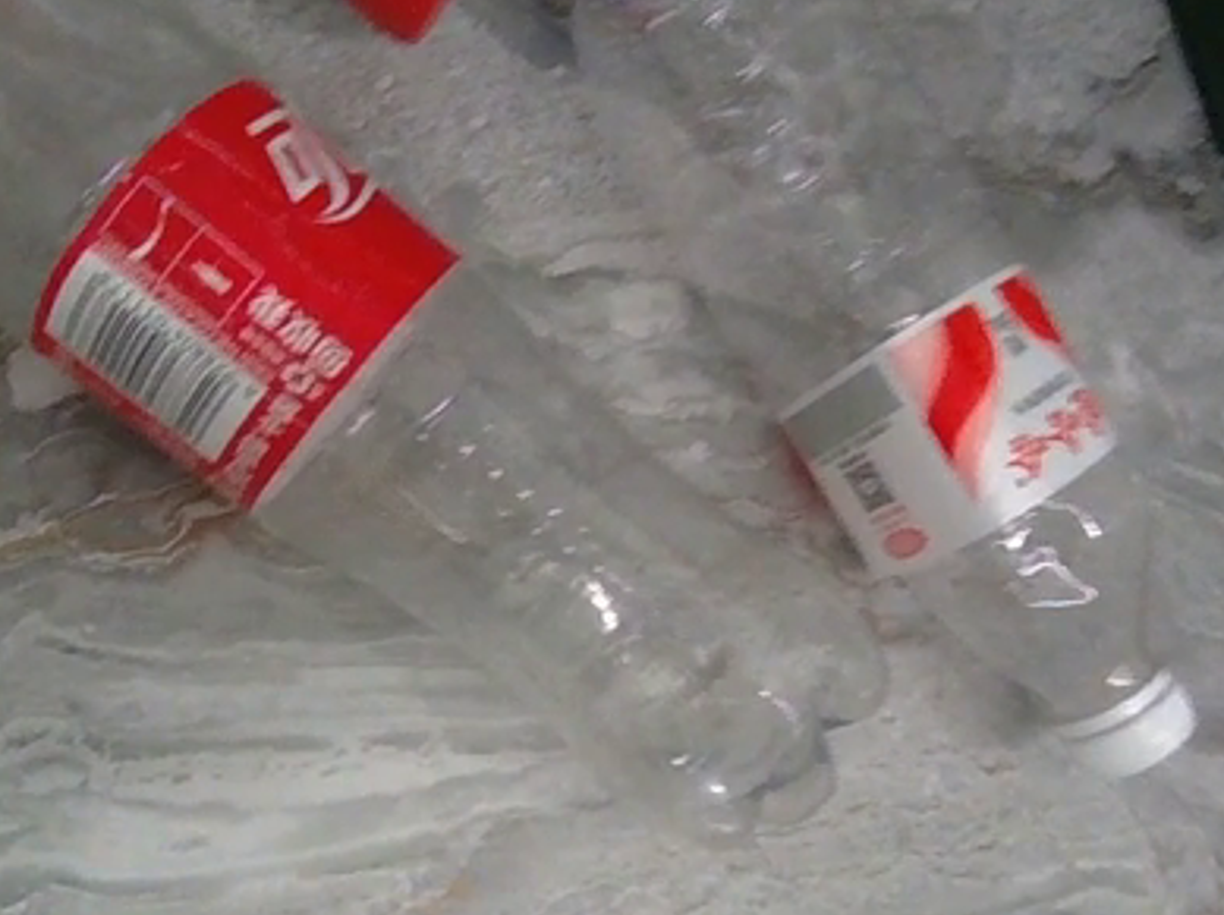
[request] If you cut the picture in two and binned the half with the red-label bottle at (253, 278), which half, right or left, did you bin?
[reply] Left.
[request] In the camera image, which way should you not move to go from the red-label bottle at (253, 278) toward the white-capped bottle at (958, 422), right or left?
[reply] Left.
